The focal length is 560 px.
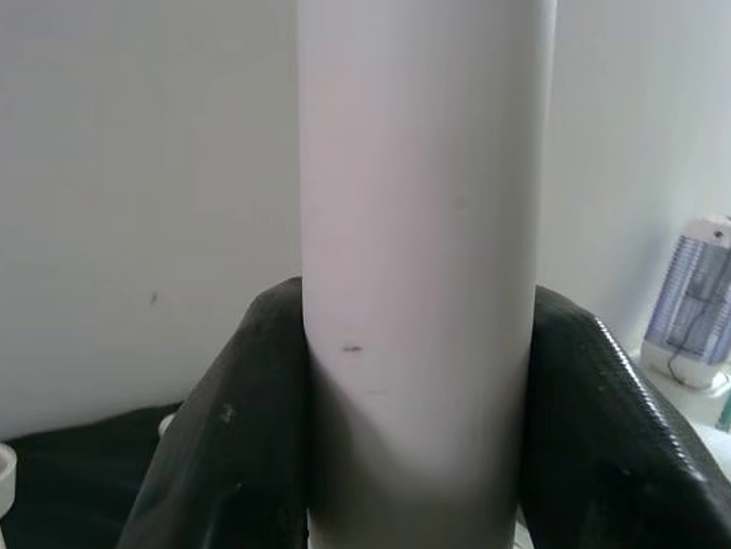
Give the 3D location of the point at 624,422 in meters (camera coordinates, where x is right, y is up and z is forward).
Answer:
(0.028, -0.016, 0.060)

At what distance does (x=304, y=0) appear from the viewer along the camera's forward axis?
6.9 centimetres

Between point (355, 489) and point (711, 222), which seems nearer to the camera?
point (355, 489)

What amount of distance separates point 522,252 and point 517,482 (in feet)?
0.106

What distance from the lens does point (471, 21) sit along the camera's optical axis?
61 millimetres

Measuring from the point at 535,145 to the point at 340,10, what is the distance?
1.12 inches

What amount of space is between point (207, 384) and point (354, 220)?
1.03 inches

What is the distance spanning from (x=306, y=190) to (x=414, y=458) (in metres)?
0.037

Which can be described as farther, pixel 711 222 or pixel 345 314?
pixel 711 222

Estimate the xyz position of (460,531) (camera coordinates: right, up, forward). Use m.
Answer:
(0.012, -0.034, 0.071)

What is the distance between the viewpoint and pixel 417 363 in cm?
6.6

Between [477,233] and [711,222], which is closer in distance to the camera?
[477,233]

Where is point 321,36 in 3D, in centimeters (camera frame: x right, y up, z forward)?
(-0.5, 2.9, 6.6)

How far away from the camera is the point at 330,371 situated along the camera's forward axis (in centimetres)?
7.0

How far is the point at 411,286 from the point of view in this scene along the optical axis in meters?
0.065

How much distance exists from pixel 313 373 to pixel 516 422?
0.027 m

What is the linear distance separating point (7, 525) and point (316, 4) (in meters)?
0.466

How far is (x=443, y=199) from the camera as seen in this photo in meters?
0.064

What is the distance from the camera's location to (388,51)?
0.205 feet

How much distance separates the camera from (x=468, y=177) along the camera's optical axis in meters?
0.064

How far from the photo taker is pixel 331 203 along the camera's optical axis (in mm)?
68
